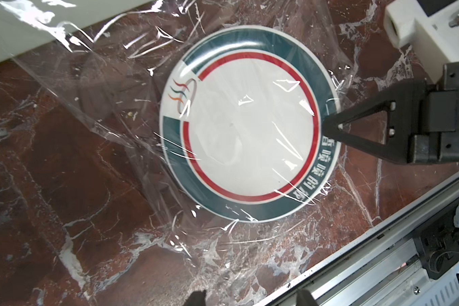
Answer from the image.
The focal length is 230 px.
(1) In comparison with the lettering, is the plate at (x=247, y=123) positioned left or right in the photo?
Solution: Left.
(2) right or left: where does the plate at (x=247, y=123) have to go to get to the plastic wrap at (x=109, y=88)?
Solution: Left.
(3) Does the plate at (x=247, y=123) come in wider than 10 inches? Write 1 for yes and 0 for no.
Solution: 0
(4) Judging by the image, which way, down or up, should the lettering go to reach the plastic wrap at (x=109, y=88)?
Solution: Up.
